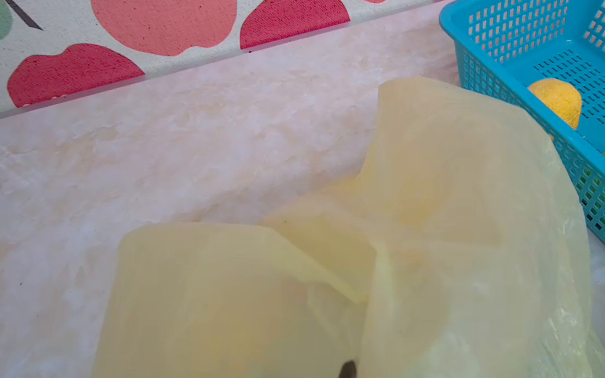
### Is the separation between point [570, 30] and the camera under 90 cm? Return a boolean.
true

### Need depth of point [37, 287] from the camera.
42.3 cm

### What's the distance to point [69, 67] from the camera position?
58.8 cm

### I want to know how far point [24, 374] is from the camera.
37.7 cm

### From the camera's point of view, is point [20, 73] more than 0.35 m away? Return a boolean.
true

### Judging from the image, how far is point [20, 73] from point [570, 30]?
78.1 cm

